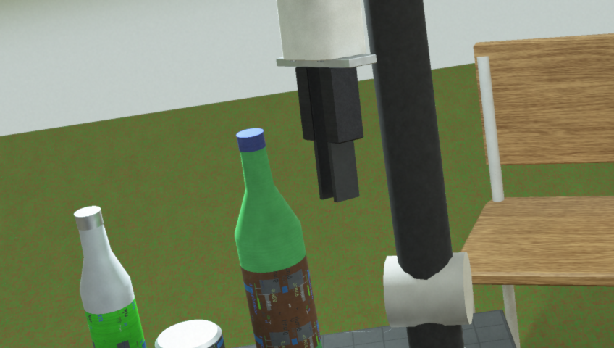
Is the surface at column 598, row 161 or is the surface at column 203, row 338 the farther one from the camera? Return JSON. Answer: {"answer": "surface at column 598, row 161"}
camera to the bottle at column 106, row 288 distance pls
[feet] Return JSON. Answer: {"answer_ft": 4.2}
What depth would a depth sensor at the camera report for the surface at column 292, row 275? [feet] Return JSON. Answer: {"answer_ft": 4.1}
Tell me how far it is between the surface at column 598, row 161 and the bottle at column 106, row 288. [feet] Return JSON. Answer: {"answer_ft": 5.2}
